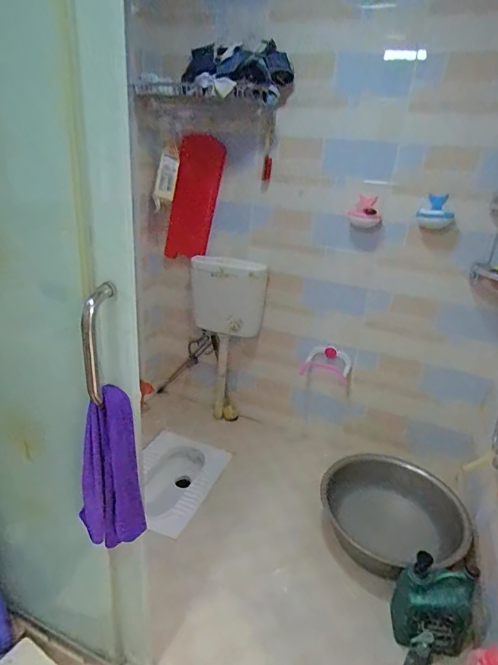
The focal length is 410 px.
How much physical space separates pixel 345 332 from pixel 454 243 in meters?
0.58

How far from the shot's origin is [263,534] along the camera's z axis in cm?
158.2

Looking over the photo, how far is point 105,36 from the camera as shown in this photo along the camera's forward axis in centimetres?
49.2

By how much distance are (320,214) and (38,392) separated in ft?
4.31

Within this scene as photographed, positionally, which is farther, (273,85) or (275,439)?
(275,439)

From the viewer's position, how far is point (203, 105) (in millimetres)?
1446

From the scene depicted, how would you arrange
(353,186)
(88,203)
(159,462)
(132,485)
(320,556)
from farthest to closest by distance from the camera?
(159,462) → (353,186) → (320,556) → (132,485) → (88,203)

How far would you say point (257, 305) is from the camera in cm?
190.6

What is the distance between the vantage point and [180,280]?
6.195 ft

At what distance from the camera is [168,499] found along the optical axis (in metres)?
1.79

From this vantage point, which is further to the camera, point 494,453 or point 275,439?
point 275,439

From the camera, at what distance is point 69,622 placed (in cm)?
119.7

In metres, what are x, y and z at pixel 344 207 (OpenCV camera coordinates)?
(0.407, -0.535, 1.734)

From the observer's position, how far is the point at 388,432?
191.1cm

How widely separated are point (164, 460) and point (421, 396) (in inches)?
48.16

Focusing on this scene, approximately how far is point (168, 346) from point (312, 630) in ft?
4.37

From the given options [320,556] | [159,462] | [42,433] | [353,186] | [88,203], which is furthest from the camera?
[159,462]

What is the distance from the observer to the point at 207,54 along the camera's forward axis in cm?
129.7

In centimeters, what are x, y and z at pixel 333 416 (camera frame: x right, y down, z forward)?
(41.1, 41.1, 198.0)

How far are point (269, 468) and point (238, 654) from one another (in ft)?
2.81

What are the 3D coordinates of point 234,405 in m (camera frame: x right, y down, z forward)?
(-0.079, 0.383, 2.143)

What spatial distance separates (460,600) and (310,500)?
64.9 centimetres

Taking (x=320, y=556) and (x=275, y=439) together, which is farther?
(x=275, y=439)
